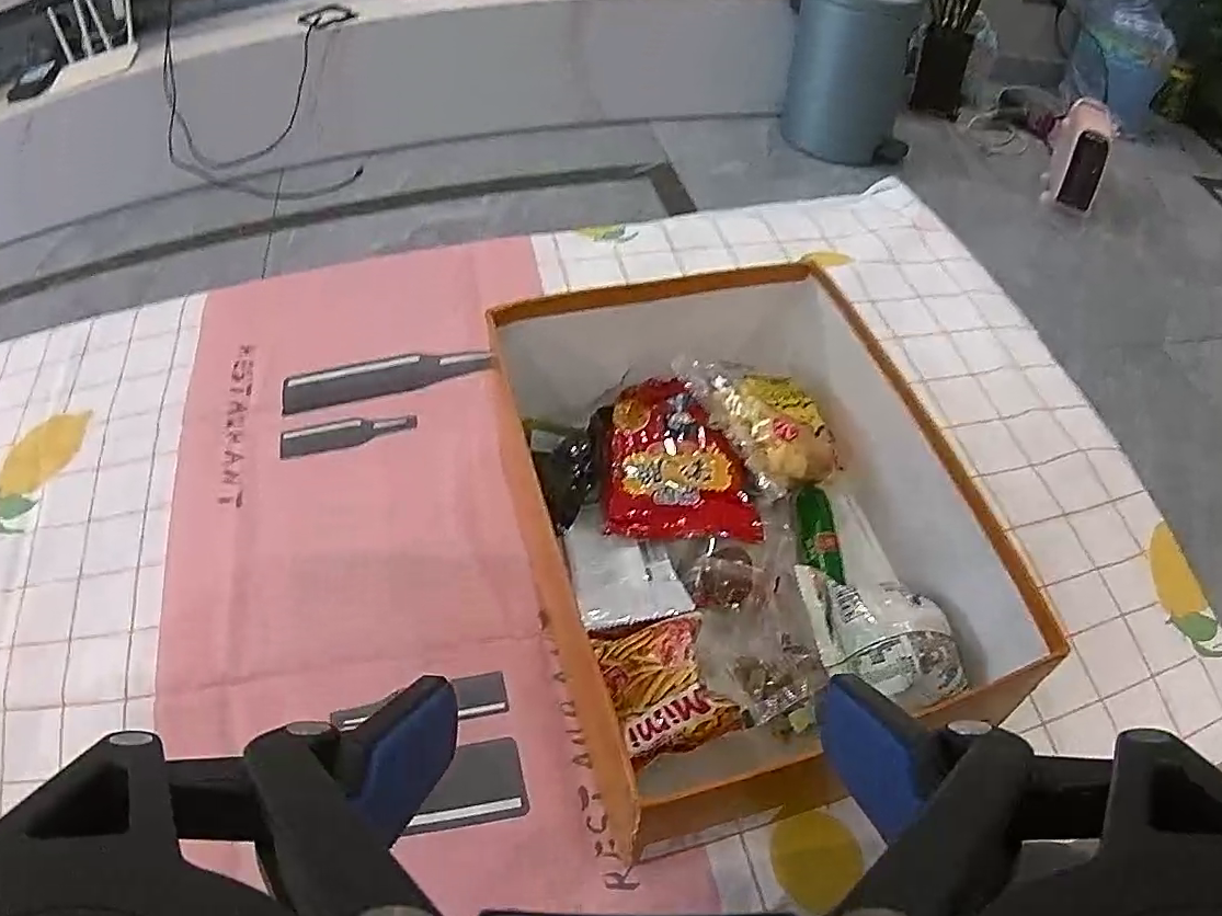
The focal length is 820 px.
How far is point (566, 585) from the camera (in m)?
0.342
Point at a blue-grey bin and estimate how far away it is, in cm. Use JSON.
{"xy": [856, 13], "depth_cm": 130.5}
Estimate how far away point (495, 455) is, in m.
0.530
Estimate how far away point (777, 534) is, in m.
0.477
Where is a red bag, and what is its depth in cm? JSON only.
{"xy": [674, 479], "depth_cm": 46.8}
